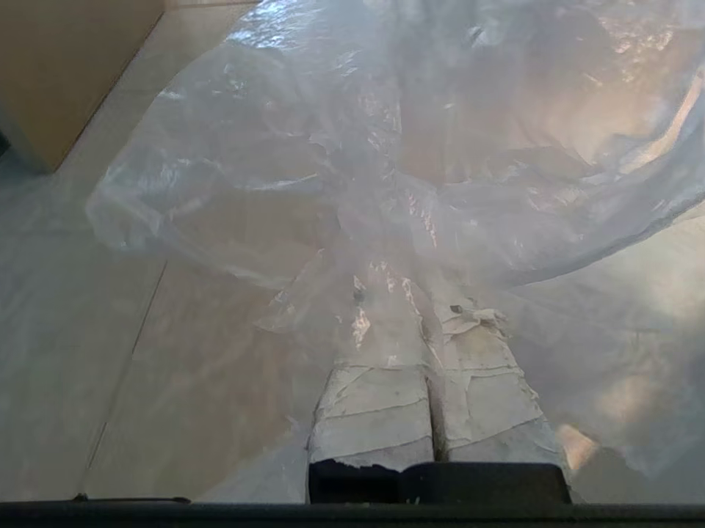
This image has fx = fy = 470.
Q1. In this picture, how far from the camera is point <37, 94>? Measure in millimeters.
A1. Close to 1203 millimeters.

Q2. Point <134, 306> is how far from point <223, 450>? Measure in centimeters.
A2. Around 37.2 centimeters, point to point.

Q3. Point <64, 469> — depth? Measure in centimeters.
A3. That's 76.2 centimeters.

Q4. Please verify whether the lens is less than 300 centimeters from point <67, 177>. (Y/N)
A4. Y.

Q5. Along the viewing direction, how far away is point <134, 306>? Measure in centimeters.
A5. 96.0 centimeters from the camera.

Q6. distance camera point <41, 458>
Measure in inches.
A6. Approximately 30.6 inches.

